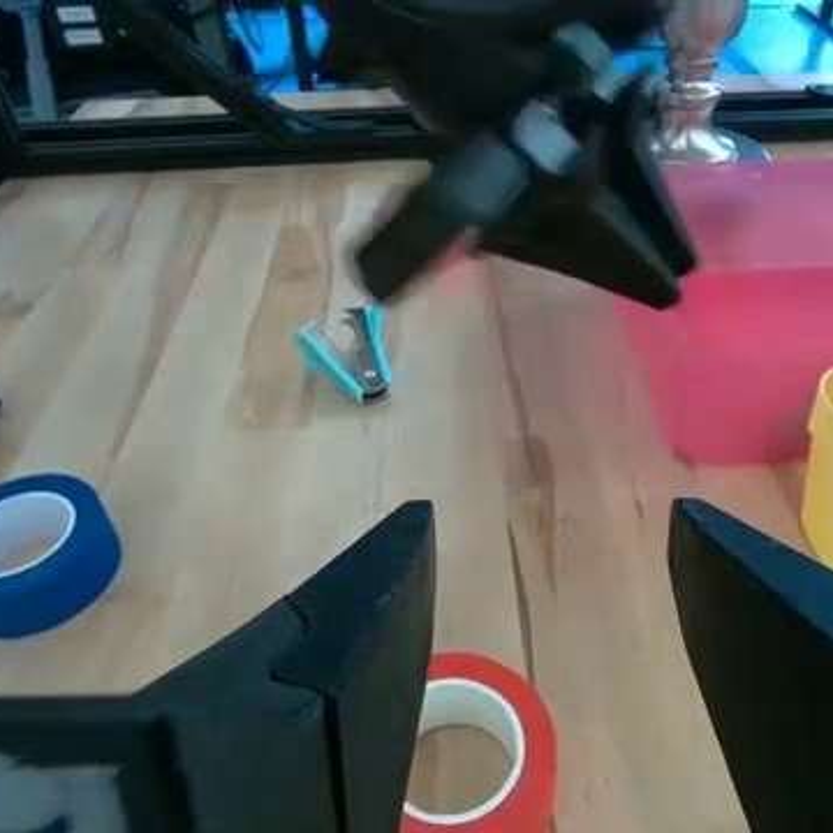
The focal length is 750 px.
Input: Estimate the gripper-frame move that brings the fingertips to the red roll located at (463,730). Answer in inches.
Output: left: 0.9 inches, down: 5.0 inches, forward: 3.8 inches
